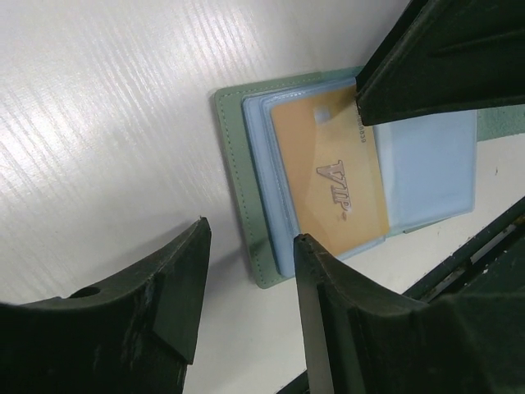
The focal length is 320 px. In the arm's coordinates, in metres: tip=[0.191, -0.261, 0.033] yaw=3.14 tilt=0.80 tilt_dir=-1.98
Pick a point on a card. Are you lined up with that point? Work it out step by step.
Card: pixel (329, 153)
Where the gripper would land, going straight down: (240, 233)
Gap right in the picture ≈ 0.046 m
Gap up in the picture ≈ 0.040 m
Picture right, in the arm's axes = (cos(yaw), sin(yaw)) = (cos(3.14), sin(3.14)) = (-1.000, 0.002)
Picture up, in the arm's axes = (-sin(yaw), cos(yaw)) = (-0.002, -1.000)
Move = gap right × picture right + gap up × picture up = 0.046 × (-1.000, 0.002) + 0.040 × (-0.002, -1.000) = (-0.046, -0.040) m
Goal = tip + move = (0.191, -0.261) + (-0.046, -0.040) = (0.145, -0.301) m
Length of the move = √((-0.046)² + (-0.040)²) = 0.061 m
Lined up (within 0.02 m)? 0.061 ≥ 0.02, so no
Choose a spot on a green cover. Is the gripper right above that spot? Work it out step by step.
Green cover: pixel (496, 122)
Where the gripper would land, going straight down: (240, 233)
Gap right in the picture ≈ 0.188 m
Gap up in the picture ≈ 0.060 m
Picture right, in the arm's axes = (cos(yaw), sin(yaw)) = (cos(3.14), sin(3.14)) = (-1.000, 0.002)
Picture up, in the arm's axes = (-sin(yaw), cos(yaw)) = (-0.002, -1.000)
Move = gap right × picture right + gap up × picture up = 0.188 × (-1.000, 0.002) + 0.060 × (-0.002, -1.000) = (-0.188, -0.060) m
Goal = tip + move = (0.191, -0.261) + (-0.188, -0.060) = (0.003, -0.321) m
Length of the move = √((-0.188)² + (-0.060)²) = 0.197 m
Lined up (within 0.02 m)? 0.197 ≥ 0.02, so no
